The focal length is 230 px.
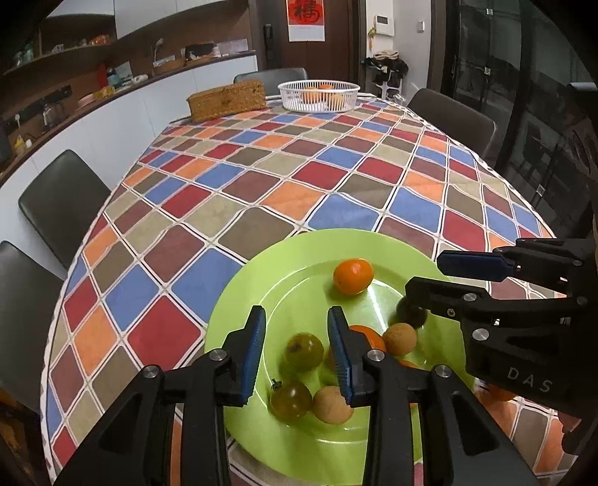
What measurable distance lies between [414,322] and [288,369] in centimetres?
10.4

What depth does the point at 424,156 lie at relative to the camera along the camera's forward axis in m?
0.383

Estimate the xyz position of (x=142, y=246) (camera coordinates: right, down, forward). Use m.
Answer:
(-0.208, -0.010, 0.261)

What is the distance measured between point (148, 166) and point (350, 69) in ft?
7.150

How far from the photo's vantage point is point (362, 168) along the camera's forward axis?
34.5 centimetres

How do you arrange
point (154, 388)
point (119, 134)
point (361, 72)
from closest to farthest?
point (154, 388) < point (119, 134) < point (361, 72)

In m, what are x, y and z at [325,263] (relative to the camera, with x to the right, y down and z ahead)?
(0.027, 0.009, 0.212)

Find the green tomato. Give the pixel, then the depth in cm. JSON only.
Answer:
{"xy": [304, 351], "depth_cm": 14.5}

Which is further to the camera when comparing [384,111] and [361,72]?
[361,72]

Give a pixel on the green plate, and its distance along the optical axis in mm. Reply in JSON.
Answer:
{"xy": [239, 295], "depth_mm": 187}

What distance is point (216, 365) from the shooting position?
7.3 centimetres

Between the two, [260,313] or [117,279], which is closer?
[260,313]

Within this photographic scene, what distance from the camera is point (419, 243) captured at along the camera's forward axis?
23.6 centimetres

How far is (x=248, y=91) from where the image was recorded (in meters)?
0.591

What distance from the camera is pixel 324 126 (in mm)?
488

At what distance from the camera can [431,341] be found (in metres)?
0.158

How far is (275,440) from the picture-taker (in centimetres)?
11.4

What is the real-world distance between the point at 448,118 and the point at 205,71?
5.194ft

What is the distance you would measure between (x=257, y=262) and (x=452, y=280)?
200 mm
